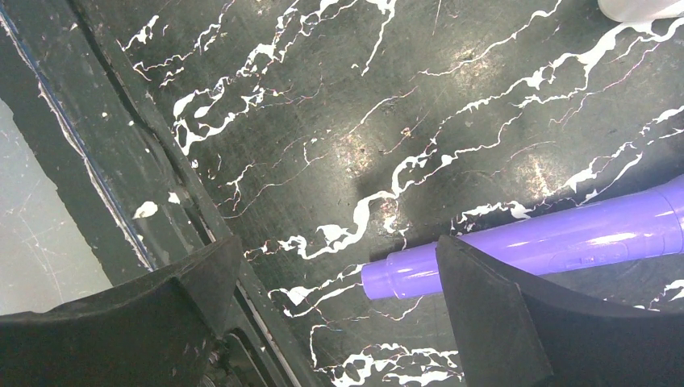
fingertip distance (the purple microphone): 15.0 centimeters
